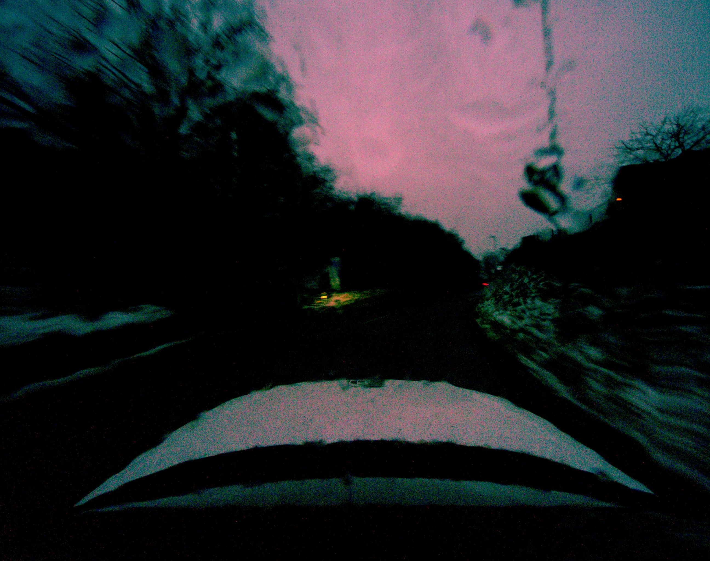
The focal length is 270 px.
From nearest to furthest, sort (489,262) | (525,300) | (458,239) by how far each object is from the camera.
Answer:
(525,300)
(489,262)
(458,239)

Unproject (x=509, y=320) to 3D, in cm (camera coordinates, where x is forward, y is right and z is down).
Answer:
(722, 408, 112)

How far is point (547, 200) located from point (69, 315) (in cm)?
1093

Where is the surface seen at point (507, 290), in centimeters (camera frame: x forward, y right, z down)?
(1343, 747, 58)

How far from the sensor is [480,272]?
125 ft

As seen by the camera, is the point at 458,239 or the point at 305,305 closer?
the point at 305,305

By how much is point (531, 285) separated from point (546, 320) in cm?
499

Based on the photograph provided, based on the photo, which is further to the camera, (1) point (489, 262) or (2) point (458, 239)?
(2) point (458, 239)

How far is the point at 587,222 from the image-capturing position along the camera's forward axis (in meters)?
12.1

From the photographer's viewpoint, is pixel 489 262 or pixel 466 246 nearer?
pixel 489 262

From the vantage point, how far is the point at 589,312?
17.5ft

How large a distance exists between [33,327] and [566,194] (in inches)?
444

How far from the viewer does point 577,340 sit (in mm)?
4634

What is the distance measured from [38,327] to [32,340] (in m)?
0.51

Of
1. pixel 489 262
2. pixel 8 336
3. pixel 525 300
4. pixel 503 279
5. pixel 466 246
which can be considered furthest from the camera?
pixel 466 246

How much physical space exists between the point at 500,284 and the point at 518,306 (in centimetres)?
1007

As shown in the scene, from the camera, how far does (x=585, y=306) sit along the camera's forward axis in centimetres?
572

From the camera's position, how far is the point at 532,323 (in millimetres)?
6505

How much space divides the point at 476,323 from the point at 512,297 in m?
4.31

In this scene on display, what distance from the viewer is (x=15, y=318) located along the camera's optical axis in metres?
5.13

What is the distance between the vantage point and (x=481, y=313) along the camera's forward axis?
9.53 metres

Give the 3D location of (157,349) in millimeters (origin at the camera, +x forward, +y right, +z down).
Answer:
(5938, -4524, 1559)

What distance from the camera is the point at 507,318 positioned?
782 cm
